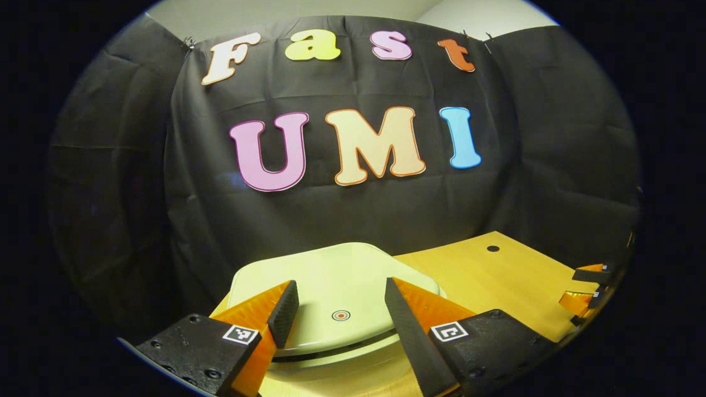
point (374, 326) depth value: 11 centimeters
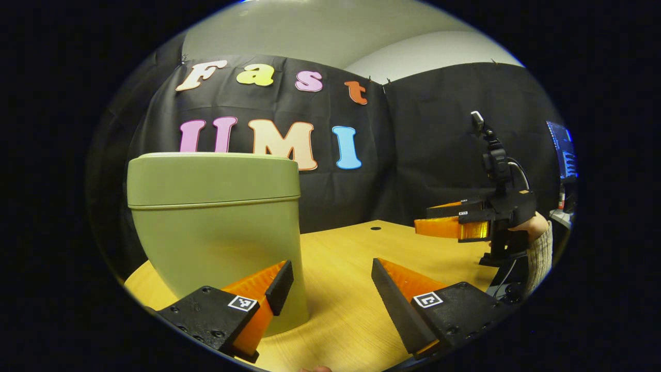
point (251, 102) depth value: 64 centimeters
